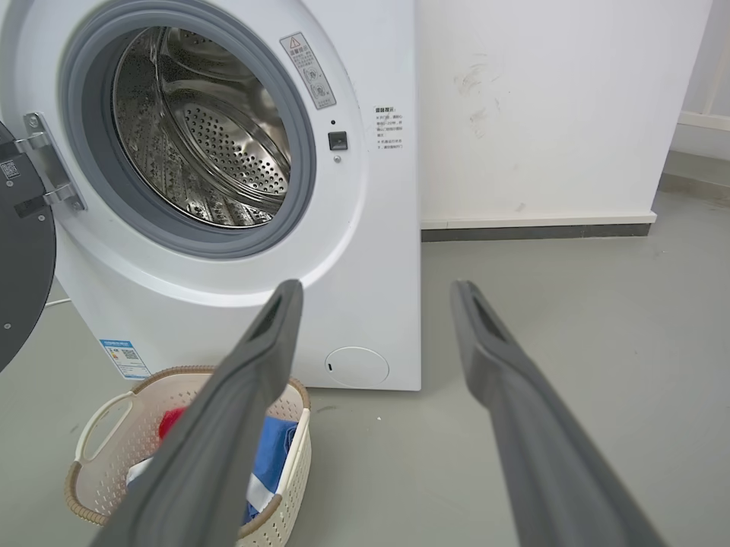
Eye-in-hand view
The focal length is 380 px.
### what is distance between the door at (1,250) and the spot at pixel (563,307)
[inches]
Estimated: 40.4 in.

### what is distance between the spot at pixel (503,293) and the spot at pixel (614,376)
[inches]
Estimated: 12.1 in.

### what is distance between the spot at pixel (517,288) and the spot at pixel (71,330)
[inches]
Estimated: 46.1 in.

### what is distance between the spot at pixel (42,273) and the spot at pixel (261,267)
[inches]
Estimated: 11.7 in.

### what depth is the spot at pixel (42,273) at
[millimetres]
I'd say 520 mm.

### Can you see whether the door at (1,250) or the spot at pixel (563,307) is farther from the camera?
I'd go with the spot at pixel (563,307).

